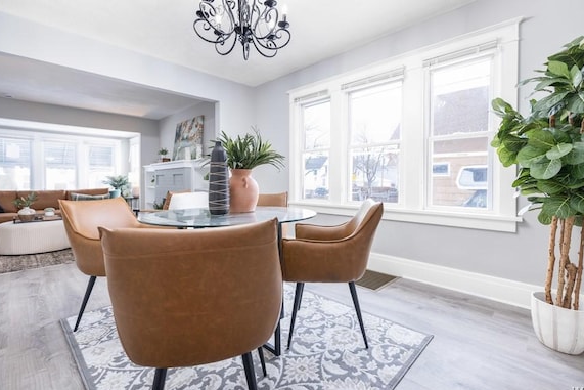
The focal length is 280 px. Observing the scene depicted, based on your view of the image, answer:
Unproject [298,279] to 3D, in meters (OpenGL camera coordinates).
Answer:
(0.04, -0.48, -1.63)

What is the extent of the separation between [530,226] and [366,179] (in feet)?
5.16

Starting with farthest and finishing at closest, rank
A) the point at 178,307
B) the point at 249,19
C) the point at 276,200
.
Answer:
the point at 276,200
the point at 249,19
the point at 178,307

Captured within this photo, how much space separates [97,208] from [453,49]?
129 inches

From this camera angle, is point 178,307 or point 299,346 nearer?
point 178,307

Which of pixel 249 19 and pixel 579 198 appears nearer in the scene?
pixel 579 198

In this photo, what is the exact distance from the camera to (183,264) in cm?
87

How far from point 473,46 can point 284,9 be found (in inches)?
67.0

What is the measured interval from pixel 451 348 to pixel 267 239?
57.3 inches

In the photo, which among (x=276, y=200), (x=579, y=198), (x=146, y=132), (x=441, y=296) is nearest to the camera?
(x=579, y=198)

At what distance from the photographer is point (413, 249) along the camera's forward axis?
2799 millimetres

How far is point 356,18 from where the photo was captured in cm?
264

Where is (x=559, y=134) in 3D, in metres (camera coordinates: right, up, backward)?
(1.43, 0.32, -1.42)

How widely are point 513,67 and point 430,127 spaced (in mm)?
777

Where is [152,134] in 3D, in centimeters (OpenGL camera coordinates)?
(-344, 151, -717)

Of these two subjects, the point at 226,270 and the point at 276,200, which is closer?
the point at 226,270

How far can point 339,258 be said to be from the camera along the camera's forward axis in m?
1.56

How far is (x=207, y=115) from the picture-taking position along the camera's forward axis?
17.5 ft

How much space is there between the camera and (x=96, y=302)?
247cm

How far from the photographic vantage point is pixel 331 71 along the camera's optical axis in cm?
347

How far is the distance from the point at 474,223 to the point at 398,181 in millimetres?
830

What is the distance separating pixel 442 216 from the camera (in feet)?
8.43

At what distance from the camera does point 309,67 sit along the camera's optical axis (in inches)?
147
